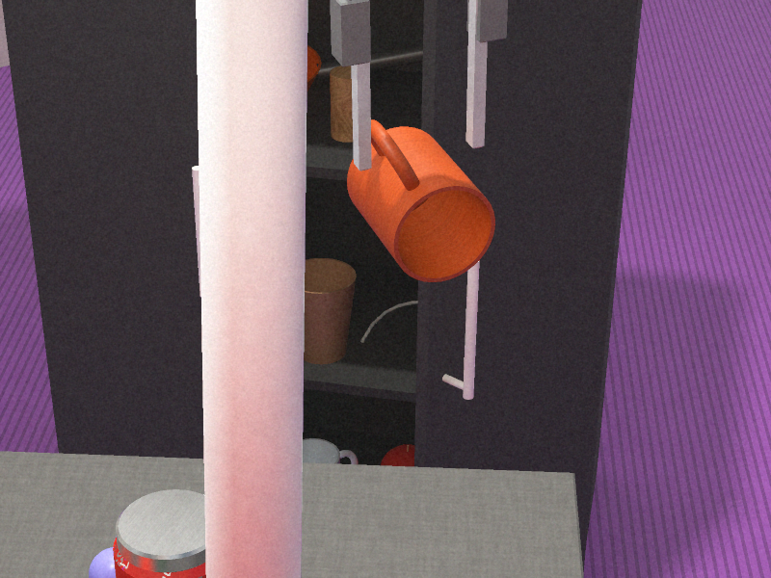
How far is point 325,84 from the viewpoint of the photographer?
6.569 ft

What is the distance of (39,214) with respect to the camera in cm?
187.6

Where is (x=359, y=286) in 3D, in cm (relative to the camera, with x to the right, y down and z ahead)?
(-3.6, -0.3, 214.9)

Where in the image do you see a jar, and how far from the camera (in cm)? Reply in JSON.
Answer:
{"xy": [162, 537], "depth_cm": 102.8}

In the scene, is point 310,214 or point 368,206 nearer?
point 368,206

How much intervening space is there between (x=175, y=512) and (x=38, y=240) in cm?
92.3

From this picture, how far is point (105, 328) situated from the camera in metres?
1.89

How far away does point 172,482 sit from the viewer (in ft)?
4.20

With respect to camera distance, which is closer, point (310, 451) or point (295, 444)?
point (295, 444)

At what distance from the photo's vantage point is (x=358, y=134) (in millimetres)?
957

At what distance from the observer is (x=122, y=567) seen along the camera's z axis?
1030 mm

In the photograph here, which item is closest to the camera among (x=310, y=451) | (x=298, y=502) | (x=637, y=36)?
(x=298, y=502)

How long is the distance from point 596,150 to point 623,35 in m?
0.13

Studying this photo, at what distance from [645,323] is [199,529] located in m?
1.74

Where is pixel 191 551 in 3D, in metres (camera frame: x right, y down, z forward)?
(-0.129, 0.175, 1.016)

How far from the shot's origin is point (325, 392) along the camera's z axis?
7.662 feet

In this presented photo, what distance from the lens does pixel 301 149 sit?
57.8 centimetres

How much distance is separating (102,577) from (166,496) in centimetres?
11.1
